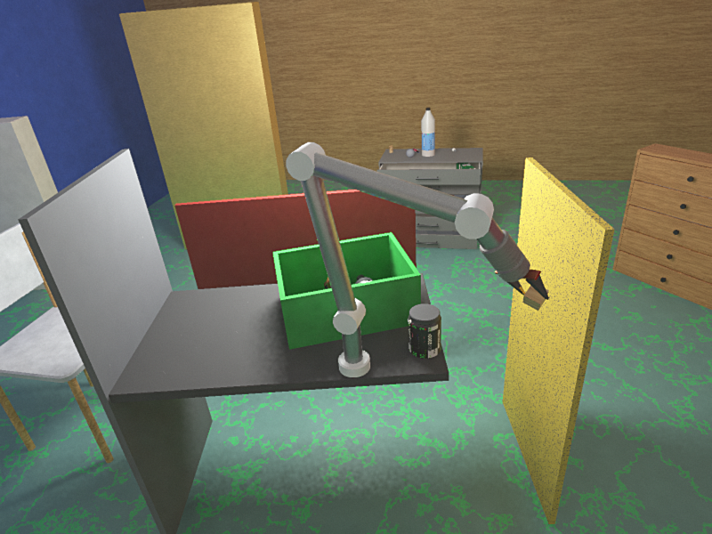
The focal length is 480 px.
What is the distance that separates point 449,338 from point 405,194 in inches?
63.94

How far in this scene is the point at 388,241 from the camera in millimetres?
1631

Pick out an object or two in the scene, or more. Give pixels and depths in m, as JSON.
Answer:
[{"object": "cube", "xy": [533, 298], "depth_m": 1.008}, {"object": "jar", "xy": [424, 331], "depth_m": 1.266}]

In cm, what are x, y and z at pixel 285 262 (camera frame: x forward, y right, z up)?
(158.5, -23.2, 1.3)

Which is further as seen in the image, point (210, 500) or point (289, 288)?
point (210, 500)

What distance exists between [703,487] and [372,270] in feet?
4.401

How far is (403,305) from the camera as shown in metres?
1.412

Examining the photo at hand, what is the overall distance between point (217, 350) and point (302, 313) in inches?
11.38

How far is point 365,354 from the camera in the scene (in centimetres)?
129.7

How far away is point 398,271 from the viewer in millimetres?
1576

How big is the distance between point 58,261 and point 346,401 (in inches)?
52.37

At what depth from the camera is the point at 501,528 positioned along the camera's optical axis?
1569mm

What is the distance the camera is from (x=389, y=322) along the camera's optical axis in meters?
1.430

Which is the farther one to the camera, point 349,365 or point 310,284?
point 310,284

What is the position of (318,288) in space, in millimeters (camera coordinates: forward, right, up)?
(1658, -130, -75)

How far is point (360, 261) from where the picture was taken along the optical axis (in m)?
1.642

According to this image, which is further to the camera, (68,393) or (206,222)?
(68,393)

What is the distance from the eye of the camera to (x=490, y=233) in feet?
2.990
